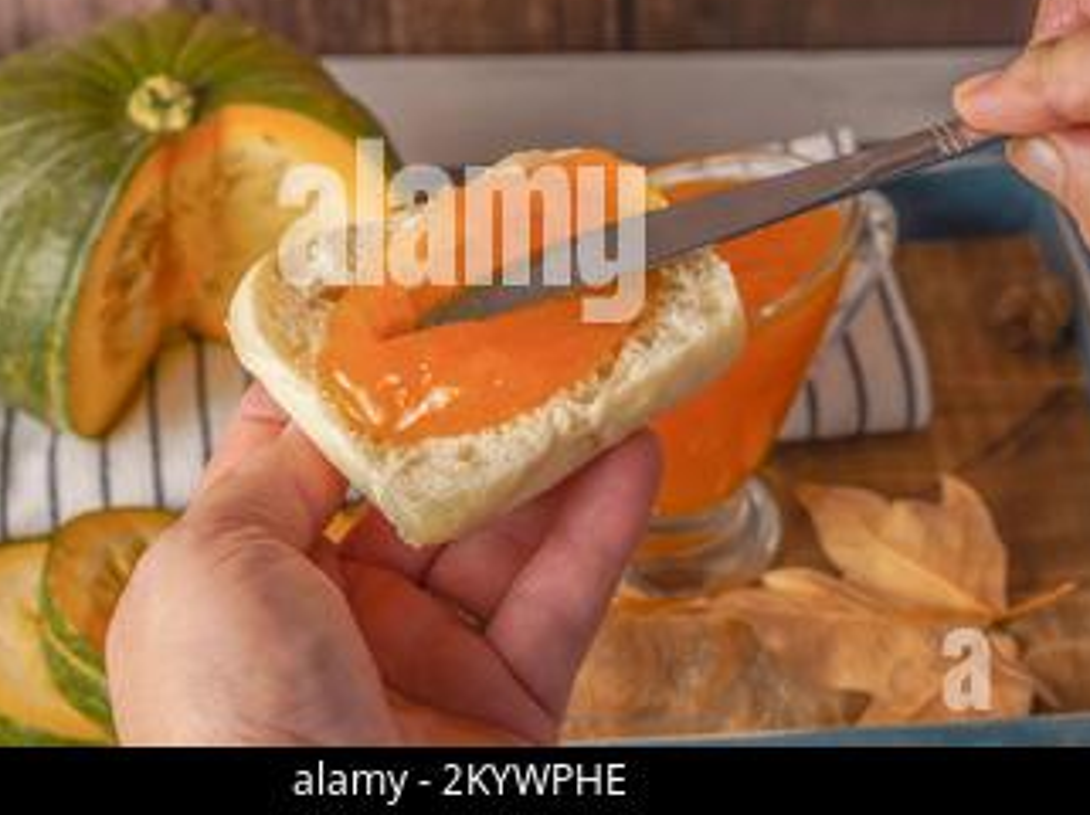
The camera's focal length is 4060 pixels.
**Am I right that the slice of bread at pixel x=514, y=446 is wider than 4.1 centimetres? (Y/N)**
Y

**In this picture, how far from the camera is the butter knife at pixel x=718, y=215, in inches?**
31.6

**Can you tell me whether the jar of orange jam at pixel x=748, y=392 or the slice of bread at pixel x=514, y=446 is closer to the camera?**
slice of bread

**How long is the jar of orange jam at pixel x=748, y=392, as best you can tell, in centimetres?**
10.1

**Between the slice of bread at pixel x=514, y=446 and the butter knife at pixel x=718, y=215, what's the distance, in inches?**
2.4

